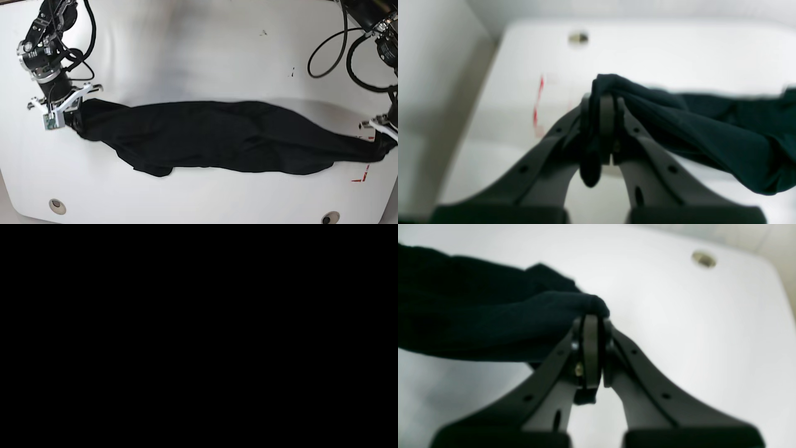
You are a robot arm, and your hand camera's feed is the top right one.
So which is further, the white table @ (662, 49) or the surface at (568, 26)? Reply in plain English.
Given the white table @ (662, 49) and the surface at (568, 26), the farther one from the lens is the surface at (568, 26).
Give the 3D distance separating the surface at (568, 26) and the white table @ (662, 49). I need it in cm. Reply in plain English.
A string stretched from the surface at (568, 26) to the white table @ (662, 49) would measure 27.3 cm.
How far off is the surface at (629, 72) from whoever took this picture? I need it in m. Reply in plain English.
Measured from the camera, the surface at (629, 72) is 0.398 m away.
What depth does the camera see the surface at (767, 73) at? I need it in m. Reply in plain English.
Along the camera's viewing axis, the surface at (767, 73) is 0.369 m out.
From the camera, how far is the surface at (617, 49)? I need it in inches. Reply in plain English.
The surface at (617, 49) appears at a camera distance of 17.0 in.
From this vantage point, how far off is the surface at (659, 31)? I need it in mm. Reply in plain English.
From where the picture was taken, the surface at (659, 31) is about 448 mm away.
